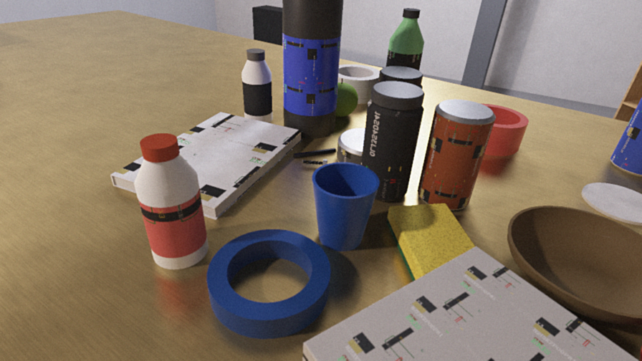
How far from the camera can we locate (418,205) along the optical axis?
434 mm

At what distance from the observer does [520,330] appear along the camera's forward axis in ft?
0.809

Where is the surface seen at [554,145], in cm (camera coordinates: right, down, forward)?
(39.1, -5.8, 63.8)

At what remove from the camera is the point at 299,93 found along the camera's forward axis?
0.581m

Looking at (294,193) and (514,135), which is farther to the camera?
(514,135)

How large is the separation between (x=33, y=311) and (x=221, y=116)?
0.391 metres

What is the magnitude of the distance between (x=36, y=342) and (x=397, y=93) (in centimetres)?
39.7

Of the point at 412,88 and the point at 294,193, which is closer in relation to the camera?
the point at 412,88

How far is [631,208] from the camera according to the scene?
484 millimetres

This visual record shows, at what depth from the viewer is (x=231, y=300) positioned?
0.311m

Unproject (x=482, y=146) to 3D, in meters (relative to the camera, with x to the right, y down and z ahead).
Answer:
(0.180, -0.038, 0.423)

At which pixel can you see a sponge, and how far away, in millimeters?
[427, 236], 389 millimeters

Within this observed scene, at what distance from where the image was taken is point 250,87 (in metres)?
0.622

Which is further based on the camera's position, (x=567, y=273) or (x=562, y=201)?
(x=562, y=201)

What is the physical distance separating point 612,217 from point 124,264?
0.563m

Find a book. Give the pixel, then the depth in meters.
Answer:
[225,157], 0.521 meters

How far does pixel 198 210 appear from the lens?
1.166 ft

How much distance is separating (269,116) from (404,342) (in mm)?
495

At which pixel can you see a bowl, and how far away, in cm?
(580, 261), 39.8 cm

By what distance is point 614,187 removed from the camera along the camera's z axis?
1.726ft
